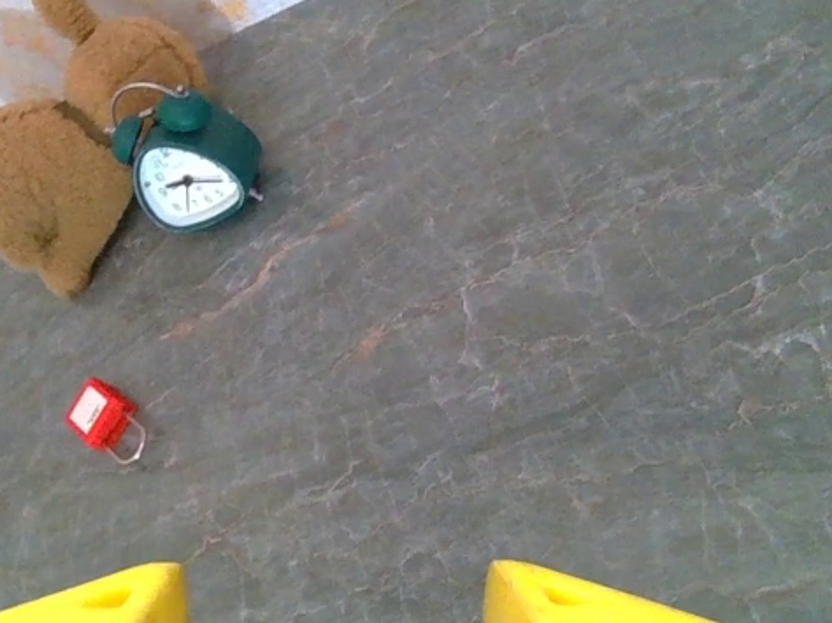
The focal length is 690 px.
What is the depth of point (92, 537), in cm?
46.4
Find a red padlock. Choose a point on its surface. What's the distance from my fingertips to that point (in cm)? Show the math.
Where the fingertips would meet: pixel (336, 594), depth ≈ 9.3 cm
Red padlock: pixel (102, 413), depth ≈ 48.0 cm
Ahead = object depth - fingertip depth = 48.0 - 9.3 = 38.7 cm
Right of the fingertips ≈ -16.2 cm
Down from the fingertips ≈ 1.9 cm
Distance = √(ahead² + right² + down²) = √(38.7² + (-16.2)² + 1.9²) = 42.0 cm
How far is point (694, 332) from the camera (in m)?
0.300
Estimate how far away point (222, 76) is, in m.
0.620
